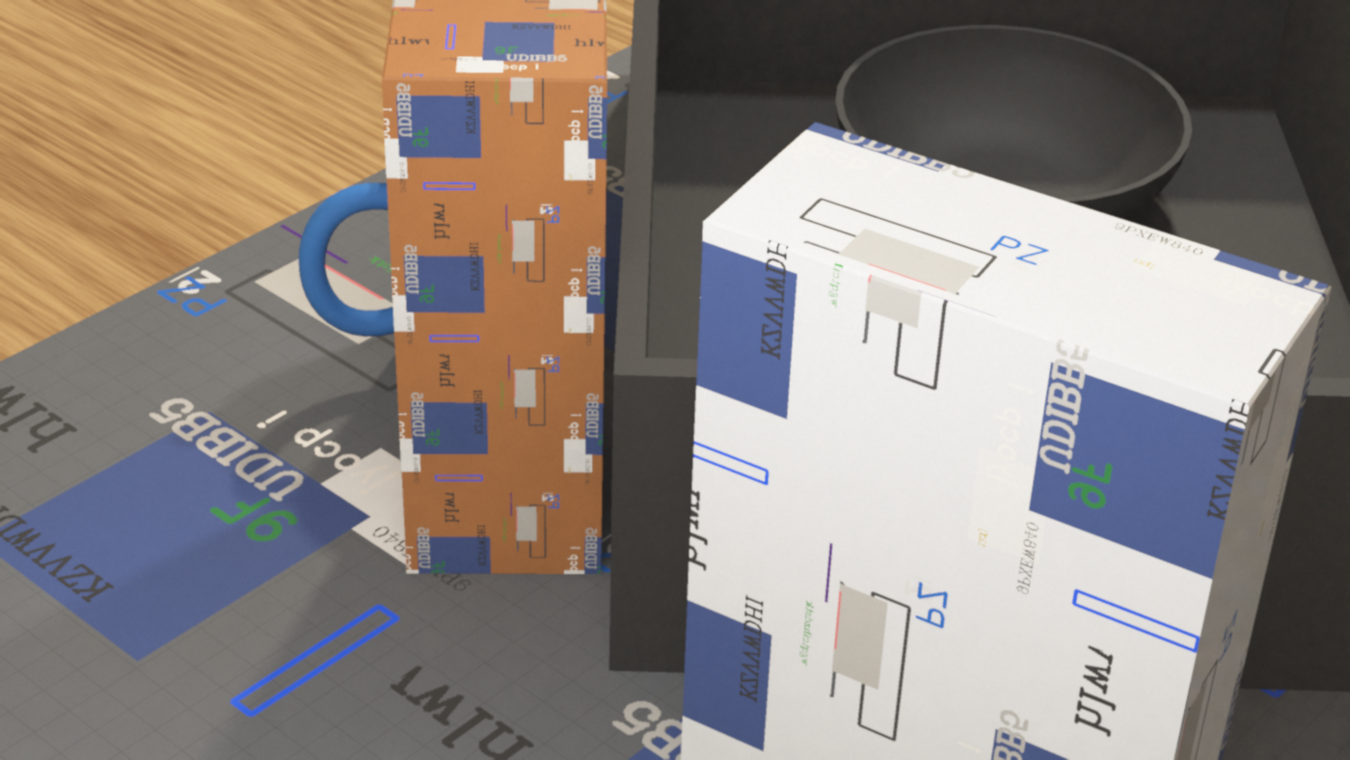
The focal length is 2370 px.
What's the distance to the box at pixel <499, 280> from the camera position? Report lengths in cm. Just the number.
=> 74.1
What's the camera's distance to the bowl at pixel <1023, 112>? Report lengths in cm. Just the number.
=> 105.1
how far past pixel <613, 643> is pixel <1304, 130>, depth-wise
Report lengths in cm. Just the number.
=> 26.2
